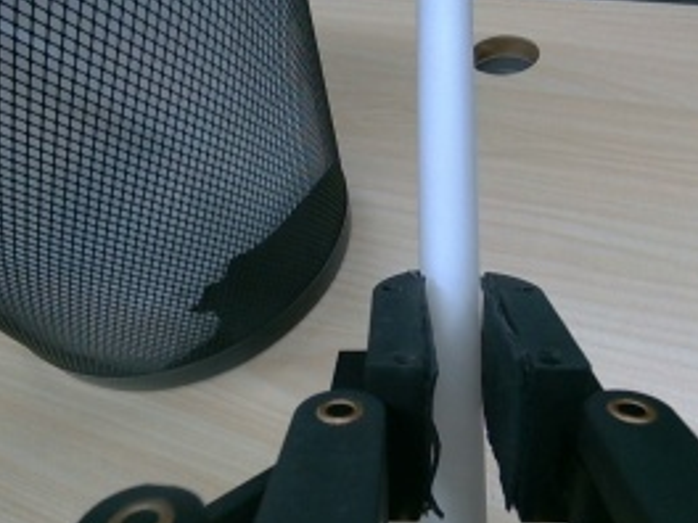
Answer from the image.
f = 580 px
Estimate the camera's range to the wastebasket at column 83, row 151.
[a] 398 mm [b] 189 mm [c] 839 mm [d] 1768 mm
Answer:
b
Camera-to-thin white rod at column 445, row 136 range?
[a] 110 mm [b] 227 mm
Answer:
a
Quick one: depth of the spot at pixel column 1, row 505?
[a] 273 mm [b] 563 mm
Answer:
a
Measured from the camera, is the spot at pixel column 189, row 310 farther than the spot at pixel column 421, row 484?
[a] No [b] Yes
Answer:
b
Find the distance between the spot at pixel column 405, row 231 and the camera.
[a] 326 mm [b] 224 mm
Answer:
a
